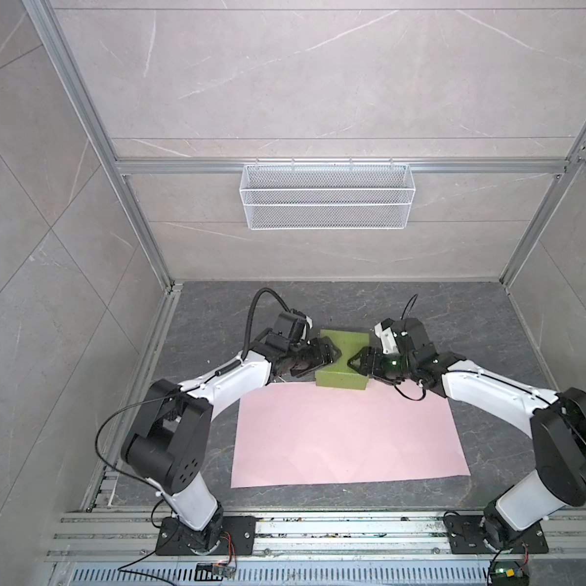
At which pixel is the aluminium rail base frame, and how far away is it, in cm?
(457, 545), 73.9 cm
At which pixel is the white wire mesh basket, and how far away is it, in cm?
(356, 200), 95.4 cm
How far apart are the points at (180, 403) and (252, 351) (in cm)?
18.0
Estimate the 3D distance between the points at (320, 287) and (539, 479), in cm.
83.9
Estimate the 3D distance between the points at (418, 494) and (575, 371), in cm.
55.6
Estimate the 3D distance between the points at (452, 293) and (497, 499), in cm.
68.3
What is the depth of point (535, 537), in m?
0.744
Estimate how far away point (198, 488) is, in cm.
55.5
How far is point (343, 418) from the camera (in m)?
0.915
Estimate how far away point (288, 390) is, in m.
0.976
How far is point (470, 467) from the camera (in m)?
0.840
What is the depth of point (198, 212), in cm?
105.7
